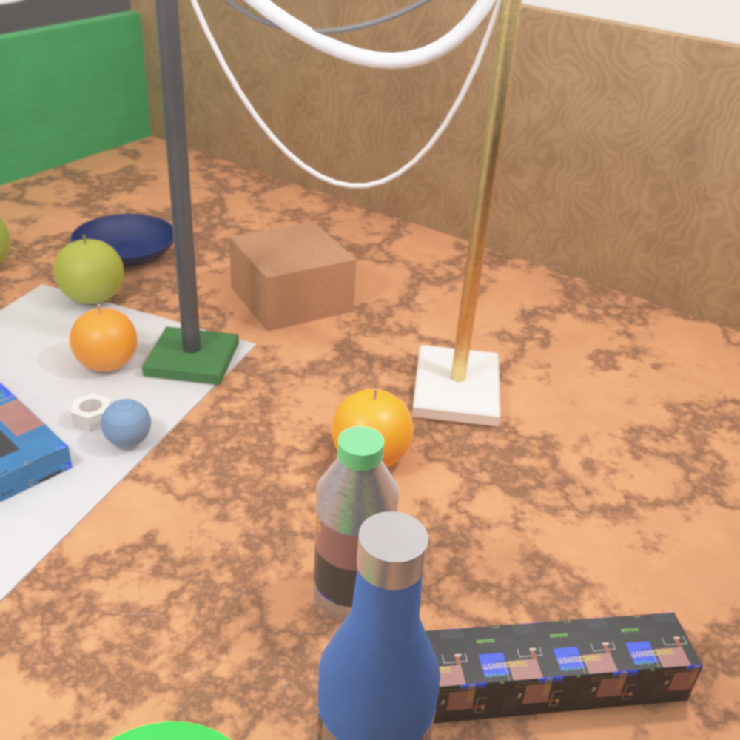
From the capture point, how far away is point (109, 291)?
92.8 cm

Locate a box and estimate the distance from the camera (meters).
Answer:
(291, 274), 0.902 meters

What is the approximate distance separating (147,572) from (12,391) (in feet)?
0.91

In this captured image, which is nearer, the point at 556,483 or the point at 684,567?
the point at 684,567

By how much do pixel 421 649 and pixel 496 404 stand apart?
1.440 feet

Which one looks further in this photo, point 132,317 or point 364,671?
point 132,317

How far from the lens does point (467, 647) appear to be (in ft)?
1.80

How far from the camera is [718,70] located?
0.88m

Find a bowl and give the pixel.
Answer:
(129,236)

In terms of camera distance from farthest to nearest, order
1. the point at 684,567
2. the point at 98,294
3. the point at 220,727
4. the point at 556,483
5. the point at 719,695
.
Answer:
the point at 98,294 → the point at 556,483 → the point at 684,567 → the point at 719,695 → the point at 220,727

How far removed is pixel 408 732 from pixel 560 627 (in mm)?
200

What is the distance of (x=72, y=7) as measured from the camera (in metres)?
5.29

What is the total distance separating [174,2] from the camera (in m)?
0.67

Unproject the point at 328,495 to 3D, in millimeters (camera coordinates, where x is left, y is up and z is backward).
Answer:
(27, -83, -560)

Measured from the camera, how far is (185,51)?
128.3 centimetres

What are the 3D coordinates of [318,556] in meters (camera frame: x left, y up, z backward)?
(0.036, -0.131, -0.593)

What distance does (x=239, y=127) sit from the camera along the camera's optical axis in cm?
128.9

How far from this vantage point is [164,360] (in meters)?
0.84

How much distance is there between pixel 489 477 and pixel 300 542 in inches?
7.23
